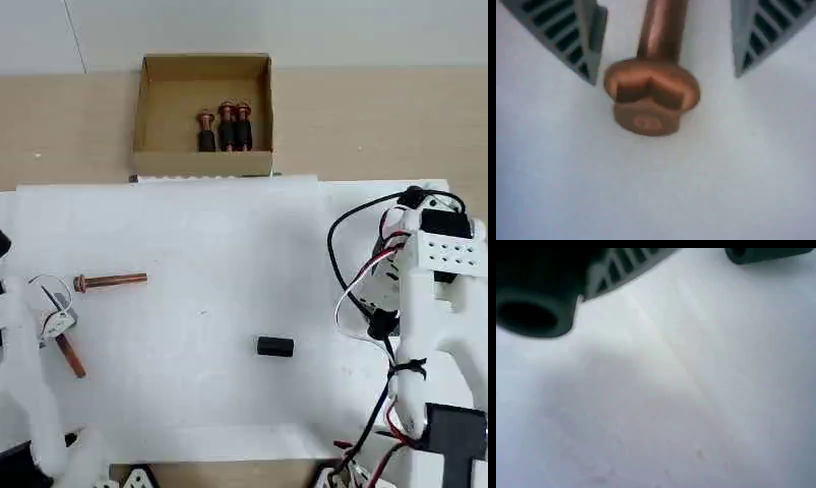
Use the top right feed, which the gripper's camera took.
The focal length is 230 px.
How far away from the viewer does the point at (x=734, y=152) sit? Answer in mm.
158
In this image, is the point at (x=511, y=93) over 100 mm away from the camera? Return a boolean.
true
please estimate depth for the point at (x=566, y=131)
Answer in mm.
143
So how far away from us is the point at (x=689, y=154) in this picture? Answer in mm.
156
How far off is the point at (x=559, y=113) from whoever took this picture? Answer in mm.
138
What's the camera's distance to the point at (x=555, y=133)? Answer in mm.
143
